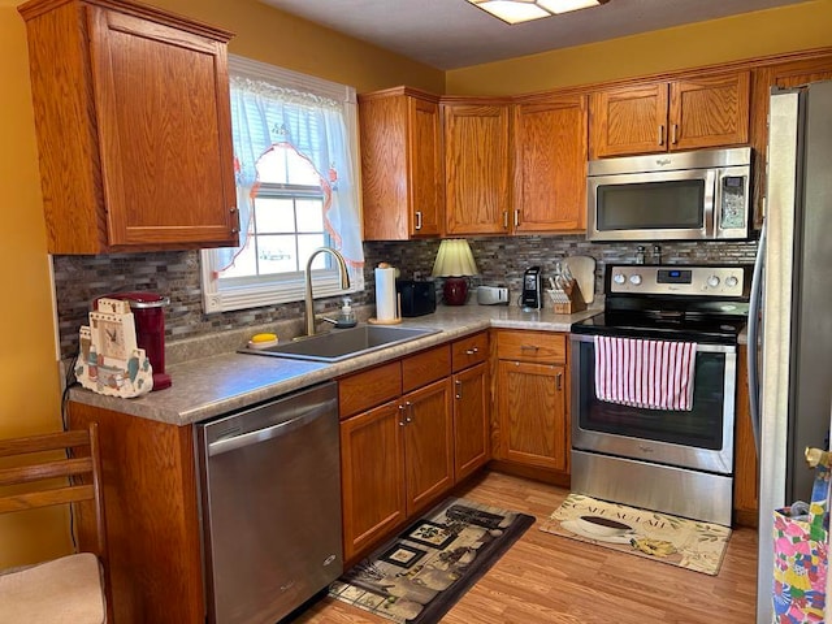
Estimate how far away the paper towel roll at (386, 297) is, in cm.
320.7
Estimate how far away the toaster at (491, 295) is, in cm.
390.6
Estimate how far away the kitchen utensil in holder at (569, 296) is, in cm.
337.9
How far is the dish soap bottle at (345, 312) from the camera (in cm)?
306.1
